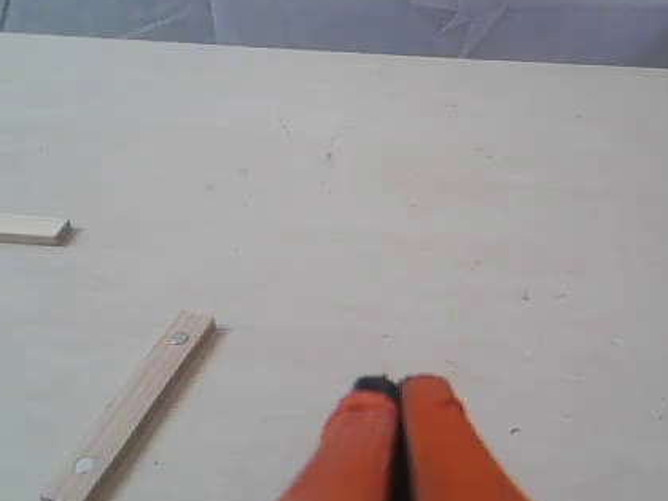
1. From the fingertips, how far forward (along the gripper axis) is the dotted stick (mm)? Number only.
192
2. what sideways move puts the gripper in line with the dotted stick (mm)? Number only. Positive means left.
116
